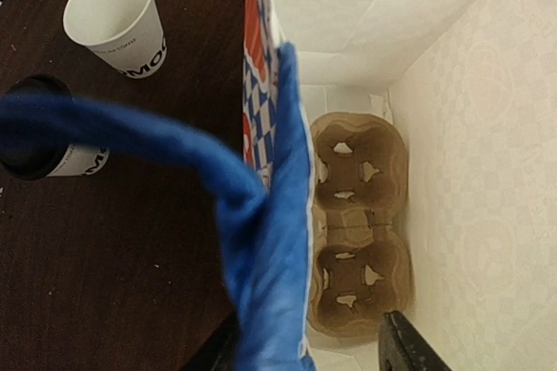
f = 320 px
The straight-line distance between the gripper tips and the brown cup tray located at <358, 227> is 23.0 cm.
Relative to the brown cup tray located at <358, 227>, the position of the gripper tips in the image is lower.
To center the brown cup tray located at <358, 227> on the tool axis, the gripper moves 4.2 cm right and 10.6 cm down.
